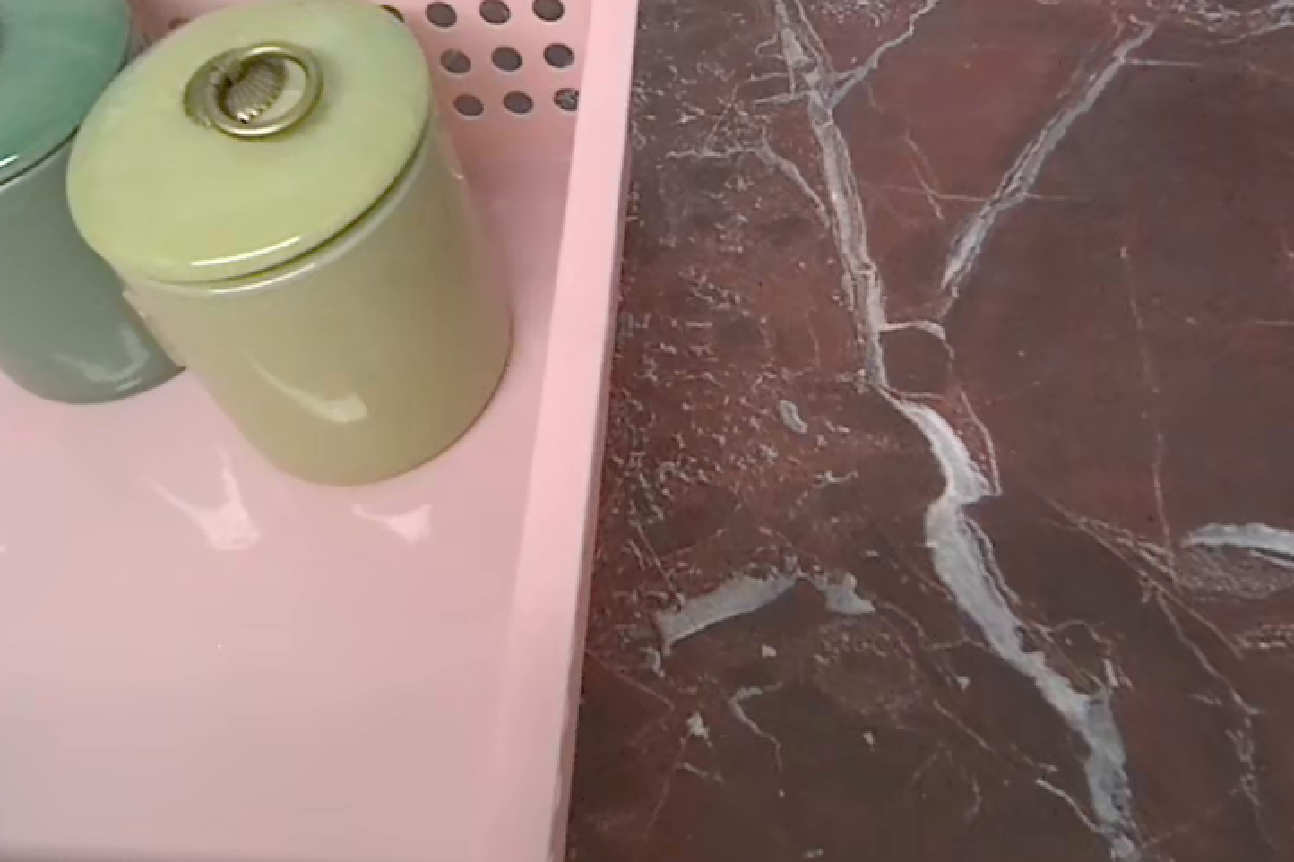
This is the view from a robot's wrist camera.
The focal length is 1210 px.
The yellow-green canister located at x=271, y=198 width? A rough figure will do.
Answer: Best guess: 7 centimetres.
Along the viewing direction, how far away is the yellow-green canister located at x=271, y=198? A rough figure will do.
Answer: Close to 24 centimetres.
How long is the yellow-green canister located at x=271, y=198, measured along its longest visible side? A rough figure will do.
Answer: Around 11 centimetres long.
